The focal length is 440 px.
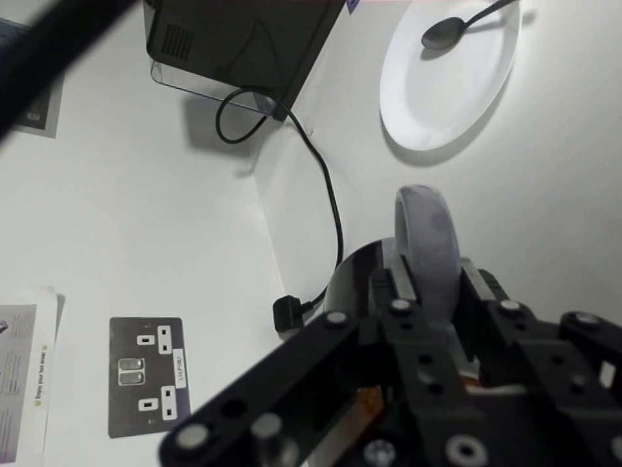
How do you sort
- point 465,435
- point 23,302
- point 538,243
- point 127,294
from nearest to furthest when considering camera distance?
1. point 465,435
2. point 538,243
3. point 23,302
4. point 127,294

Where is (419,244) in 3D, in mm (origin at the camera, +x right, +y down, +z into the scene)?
(38, 4, 154)

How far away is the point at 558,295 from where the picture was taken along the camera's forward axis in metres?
0.323

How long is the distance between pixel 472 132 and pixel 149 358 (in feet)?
1.448

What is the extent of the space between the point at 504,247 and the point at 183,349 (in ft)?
1.323

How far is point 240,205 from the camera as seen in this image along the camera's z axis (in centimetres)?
79.8

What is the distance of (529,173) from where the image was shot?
1.170 ft

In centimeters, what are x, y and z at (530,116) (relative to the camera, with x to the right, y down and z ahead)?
(18.5, -9.9, 36.1)

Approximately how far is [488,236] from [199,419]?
34.8 centimetres

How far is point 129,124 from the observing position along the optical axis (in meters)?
0.809

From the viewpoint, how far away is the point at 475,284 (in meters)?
0.142

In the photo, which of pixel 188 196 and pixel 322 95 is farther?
pixel 188 196

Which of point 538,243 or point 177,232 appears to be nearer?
point 538,243

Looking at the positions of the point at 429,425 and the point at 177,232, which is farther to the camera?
the point at 177,232

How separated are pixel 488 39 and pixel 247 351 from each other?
0.469 m

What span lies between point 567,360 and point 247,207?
73.4 centimetres

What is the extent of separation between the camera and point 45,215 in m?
0.610

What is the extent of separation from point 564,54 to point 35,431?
58.2 centimetres

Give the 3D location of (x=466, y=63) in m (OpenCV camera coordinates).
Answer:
(0.153, -0.167, 0.426)

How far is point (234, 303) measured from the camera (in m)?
0.652

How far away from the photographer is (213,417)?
0.288ft

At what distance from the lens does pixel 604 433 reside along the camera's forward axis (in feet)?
0.232

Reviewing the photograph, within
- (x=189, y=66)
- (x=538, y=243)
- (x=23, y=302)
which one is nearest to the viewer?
(x=538, y=243)
